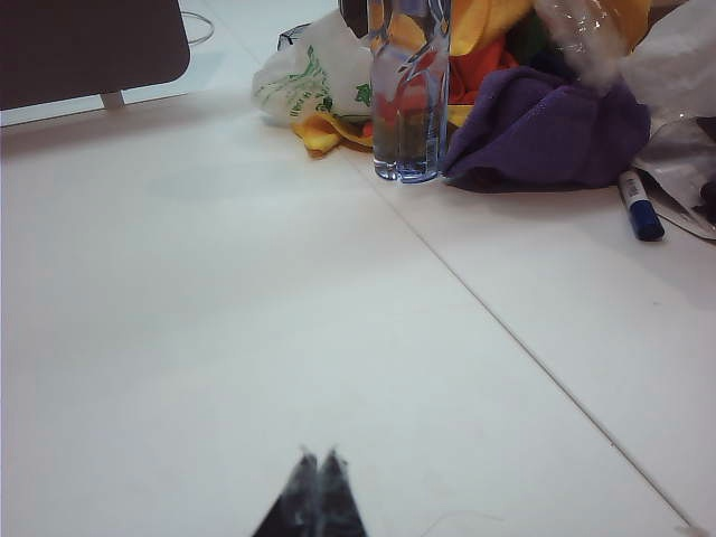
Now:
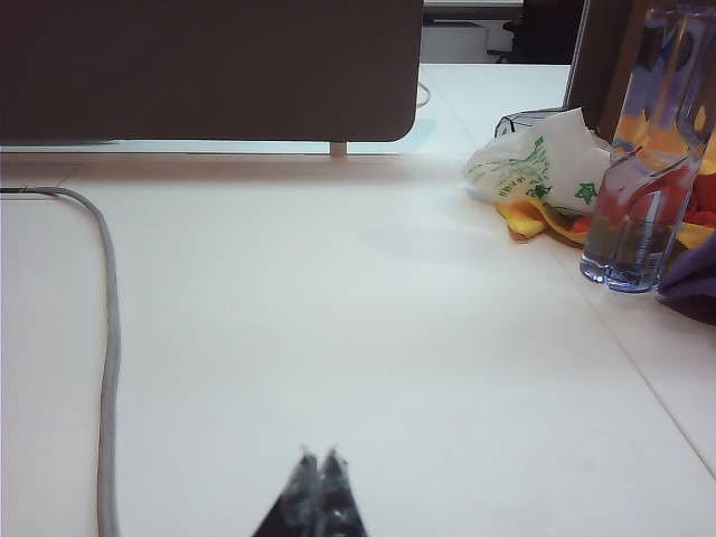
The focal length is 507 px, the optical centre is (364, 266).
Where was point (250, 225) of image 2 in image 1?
[16, 206]
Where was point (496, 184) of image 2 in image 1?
[284, 104]
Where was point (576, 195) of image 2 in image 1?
[356, 99]
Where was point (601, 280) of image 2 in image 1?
[395, 177]
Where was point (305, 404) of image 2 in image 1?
[104, 377]
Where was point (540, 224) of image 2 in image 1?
[334, 136]
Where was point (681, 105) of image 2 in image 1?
out of view
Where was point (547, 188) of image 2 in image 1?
[332, 99]
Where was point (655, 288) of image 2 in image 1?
[440, 172]
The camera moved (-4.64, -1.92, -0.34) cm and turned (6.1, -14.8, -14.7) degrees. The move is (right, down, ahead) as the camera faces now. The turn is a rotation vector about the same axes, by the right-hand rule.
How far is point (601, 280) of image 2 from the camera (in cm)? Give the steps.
Same point in image 1: (395, 177)
Lens distortion: small
With the camera's turn undone = (395, 177) rotated by (-6.1, 14.8, 14.7) degrees = (545, 257)
Parallax in x = 545 - 601 = -56 px
Pixels from centre = 545 - 364 = 181 px
Depth = (focal length * move right - pixels from centre * move ahead) / parallax = (507 * (-4.64) - 181 * (-0.34)) / (-56) = (-2352.48 - (-61.54)) / (-56) = -2290.94 / (-56) = 40.9 cm
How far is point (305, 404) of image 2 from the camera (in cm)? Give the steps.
Same point in image 1: (104, 377)
Lens distortion: small
With the camera's turn undone = (104, 377) rotated by (-6.1, 14.8, 14.7) degrees = (224, 372)
Parallax in x = 224 - 305 = -81 px
Pixels from centre = 224 - 364 = -140 px
Depth = (focal length * move right - pixels from centre * move ahead) / parallax = (507 * (-4.64) - (-140) * (-0.34)) / (-81) = (-2352.48 - 47.6) / (-81) = -2400.08 / (-81) = 29.6 cm
